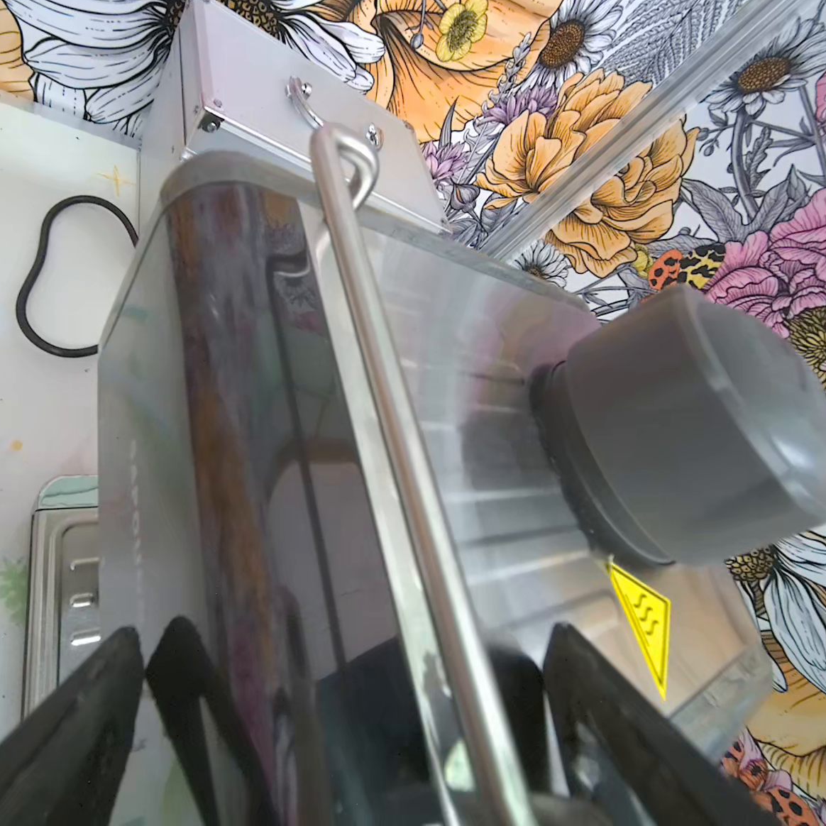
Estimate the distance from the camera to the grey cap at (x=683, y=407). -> 125mm
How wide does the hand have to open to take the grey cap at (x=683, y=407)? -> 75mm
